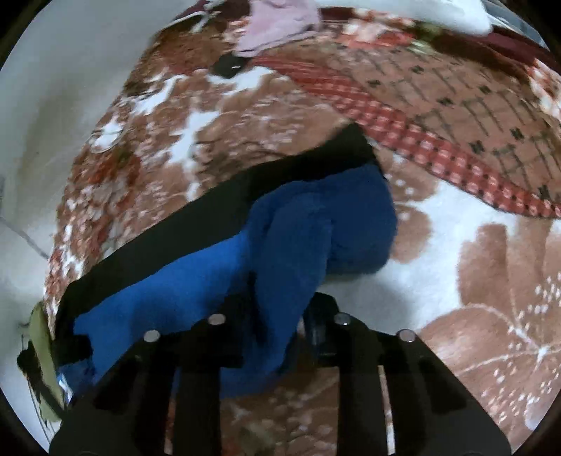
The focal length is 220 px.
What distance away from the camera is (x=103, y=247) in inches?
12.22

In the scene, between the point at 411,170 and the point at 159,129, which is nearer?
the point at 411,170

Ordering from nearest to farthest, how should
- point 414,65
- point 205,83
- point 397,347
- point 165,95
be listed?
1. point 397,347
2. point 414,65
3. point 205,83
4. point 165,95

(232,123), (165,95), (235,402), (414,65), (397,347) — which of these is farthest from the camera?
(165,95)

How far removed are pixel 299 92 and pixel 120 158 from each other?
43.9 cm

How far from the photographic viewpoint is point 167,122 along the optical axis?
1.101ft

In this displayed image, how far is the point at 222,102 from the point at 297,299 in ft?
1.00

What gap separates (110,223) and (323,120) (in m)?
0.40

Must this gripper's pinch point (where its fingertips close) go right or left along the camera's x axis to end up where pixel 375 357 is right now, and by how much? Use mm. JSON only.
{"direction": "right", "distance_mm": 30}

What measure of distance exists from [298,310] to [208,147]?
0.756ft

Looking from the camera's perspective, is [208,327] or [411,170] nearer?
[208,327]

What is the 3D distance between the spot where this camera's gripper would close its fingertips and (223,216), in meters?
0.08

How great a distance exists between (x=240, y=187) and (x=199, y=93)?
277mm

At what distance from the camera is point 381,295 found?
4.43 inches

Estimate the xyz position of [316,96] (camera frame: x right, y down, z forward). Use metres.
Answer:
(0.038, -0.137, 0.196)

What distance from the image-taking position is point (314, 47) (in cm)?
23.6

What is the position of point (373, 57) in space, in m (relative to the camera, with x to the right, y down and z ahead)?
(0.112, -0.203, 0.180)

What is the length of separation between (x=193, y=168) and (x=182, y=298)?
160mm

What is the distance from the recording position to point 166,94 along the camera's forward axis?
0.37 m

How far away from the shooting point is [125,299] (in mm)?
195

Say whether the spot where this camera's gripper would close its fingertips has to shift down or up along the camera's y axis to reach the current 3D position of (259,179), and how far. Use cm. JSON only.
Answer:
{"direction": "up", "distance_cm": 7.6}

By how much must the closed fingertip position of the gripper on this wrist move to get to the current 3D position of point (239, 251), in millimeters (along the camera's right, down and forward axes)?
(-30, -19, 20)

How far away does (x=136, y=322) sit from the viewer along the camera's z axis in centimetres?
17.4

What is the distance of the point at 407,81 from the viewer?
0.15m

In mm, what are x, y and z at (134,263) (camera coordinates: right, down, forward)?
(-180, 46, 216)

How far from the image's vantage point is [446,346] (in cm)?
8.1

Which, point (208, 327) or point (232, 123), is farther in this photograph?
point (232, 123)
